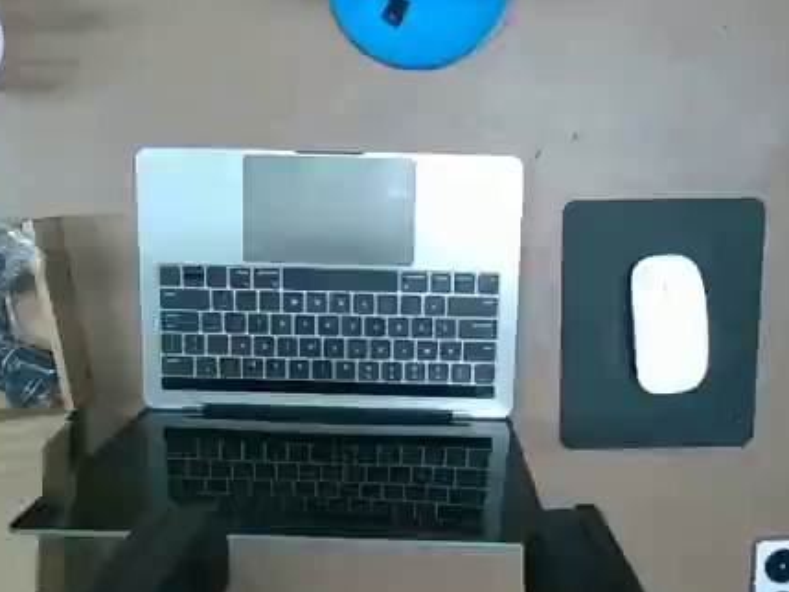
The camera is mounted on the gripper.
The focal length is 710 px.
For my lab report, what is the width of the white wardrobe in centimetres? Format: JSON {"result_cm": null}
Along whichever side is longest, how long is the mouse in centimetres? Format: JSON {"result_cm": 11.1}
Locate a laptop and estimate the distance from the camera (centimetres). Format: JSON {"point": [331, 309], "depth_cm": 57.5}
